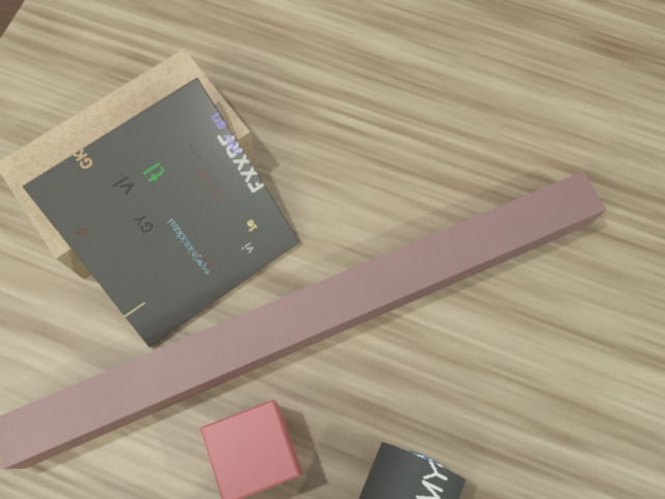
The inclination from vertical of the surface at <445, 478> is 63°.
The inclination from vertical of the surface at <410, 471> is 74°.
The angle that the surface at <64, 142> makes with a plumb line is 90°.
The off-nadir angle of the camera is 18°.
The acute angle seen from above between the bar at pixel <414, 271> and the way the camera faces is 66°.
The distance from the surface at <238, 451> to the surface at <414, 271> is 0.10 m.
